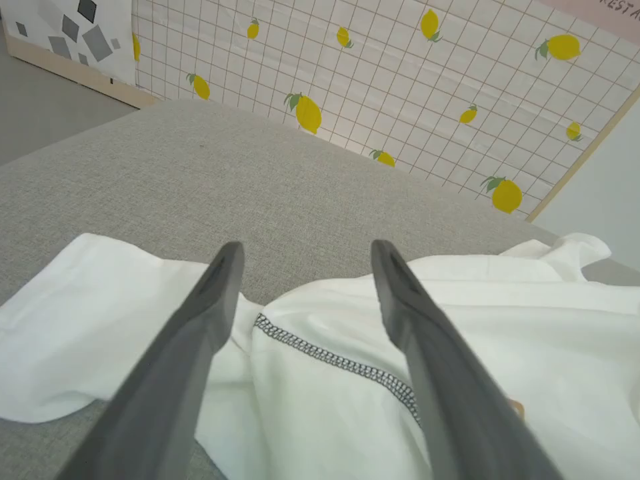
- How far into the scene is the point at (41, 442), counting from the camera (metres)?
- About 0.13 m from the camera.
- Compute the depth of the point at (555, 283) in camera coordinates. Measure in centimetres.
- About 26 cm.
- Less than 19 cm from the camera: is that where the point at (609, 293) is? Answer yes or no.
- no
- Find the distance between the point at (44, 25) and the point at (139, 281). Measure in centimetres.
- approx 130 cm
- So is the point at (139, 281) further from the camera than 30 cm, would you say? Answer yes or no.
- no
